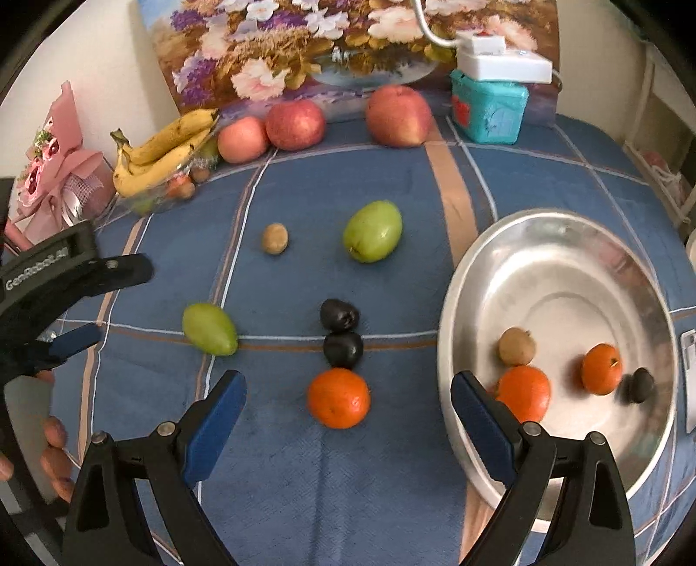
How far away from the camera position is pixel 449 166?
0.738 ft

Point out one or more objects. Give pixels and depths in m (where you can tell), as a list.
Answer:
- larger green fruit (373, 231): 0.176 m
- teal box (487, 111): 0.205 m
- flower painting (331, 44)
- orange (338, 397): 0.135 m
- small brown fruit (275, 238): 0.208 m
- metal bowl (566, 244): 0.160 m

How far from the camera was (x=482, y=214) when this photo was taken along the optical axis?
19.1 cm

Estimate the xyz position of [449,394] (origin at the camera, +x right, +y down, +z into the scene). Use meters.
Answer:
(0.051, 0.047, 0.121)

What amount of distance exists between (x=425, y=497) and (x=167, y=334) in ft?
0.810

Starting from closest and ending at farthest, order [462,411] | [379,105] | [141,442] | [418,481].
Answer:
[141,442] < [462,411] < [418,481] < [379,105]

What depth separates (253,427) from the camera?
0.527ft

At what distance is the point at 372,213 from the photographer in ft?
0.590

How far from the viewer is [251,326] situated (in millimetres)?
195

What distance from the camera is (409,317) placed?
0.575 feet

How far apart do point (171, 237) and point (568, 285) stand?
409 mm

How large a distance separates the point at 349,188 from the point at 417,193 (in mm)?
64

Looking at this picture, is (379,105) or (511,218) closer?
(511,218)

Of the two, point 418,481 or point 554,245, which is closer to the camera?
point 418,481

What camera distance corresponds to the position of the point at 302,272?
0.206 m

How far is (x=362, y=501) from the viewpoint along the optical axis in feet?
0.422

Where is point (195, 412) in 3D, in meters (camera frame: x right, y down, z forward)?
(-0.051, 0.038, 0.075)

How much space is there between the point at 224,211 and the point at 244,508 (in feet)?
0.926
